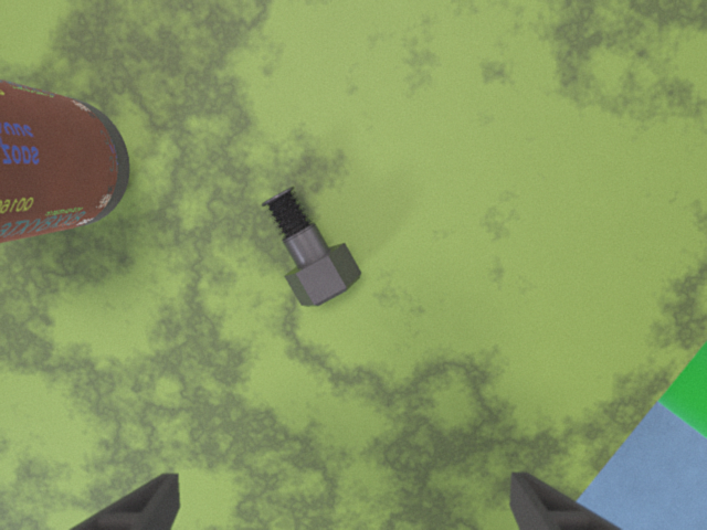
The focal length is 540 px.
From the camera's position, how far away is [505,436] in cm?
30.8

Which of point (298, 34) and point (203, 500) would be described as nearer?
point (298, 34)

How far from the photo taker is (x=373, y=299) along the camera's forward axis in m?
0.294

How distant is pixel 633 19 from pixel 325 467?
0.956 feet

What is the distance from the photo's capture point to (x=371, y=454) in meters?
0.310

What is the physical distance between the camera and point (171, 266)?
291mm

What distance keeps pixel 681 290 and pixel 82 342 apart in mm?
332

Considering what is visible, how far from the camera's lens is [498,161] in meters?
0.281

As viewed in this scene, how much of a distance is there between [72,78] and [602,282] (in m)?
0.299

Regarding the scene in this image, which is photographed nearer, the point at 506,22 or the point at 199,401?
the point at 506,22

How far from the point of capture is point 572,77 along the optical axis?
0.274 meters

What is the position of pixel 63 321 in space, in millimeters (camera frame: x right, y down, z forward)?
(-160, 31, 296)

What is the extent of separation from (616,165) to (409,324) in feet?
0.454

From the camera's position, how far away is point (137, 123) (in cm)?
27.7

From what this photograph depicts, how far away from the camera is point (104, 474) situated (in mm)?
312

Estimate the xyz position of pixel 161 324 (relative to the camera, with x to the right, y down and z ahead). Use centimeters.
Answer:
(-10.6, 3.3, 29.6)

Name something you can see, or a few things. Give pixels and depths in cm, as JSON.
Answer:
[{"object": "bolt", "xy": [310, 254], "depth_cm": 26.4}]
